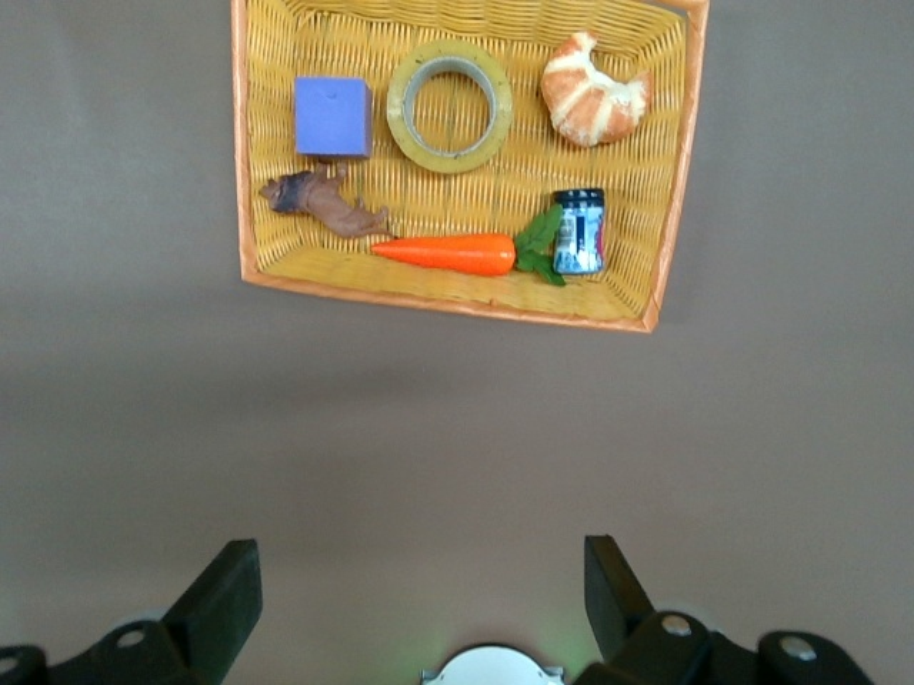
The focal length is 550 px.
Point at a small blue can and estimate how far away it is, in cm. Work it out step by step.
Location: (579, 241)
Endpoints: (579, 189), (579, 274)
Apparent span = 274 - 189 = 85 px
Real span ~ 7.9 cm
Depth = focal length * real span / apparent span = 550 * 7.9 / 85 = 51.1 cm
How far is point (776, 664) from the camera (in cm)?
9.3
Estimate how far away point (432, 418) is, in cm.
61.3
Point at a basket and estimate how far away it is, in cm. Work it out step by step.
Location: (283, 39)
Endpoints: (237, 166), (687, 166)
Apparent span = 687 - 237 = 450 px
Real span ~ 39.8 cm
Depth = focal length * real span / apparent span = 550 * 39.8 / 450 = 48.6 cm
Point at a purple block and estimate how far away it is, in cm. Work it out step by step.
Location: (332, 106)
Endpoints: (332, 77), (332, 156)
Apparent span = 156 - 77 = 79 px
Real span ~ 6.5 cm
Depth = focal length * real span / apparent span = 550 * 6.5 / 79 = 45.3 cm
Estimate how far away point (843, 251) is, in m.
0.56
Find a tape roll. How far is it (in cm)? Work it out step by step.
Location: (436, 57)
Endpoints: (449, 40), (449, 173)
Apparent span = 173 - 40 = 133 px
Real span ~ 11.2 cm
Depth = focal length * real span / apparent span = 550 * 11.2 / 133 = 46.3 cm
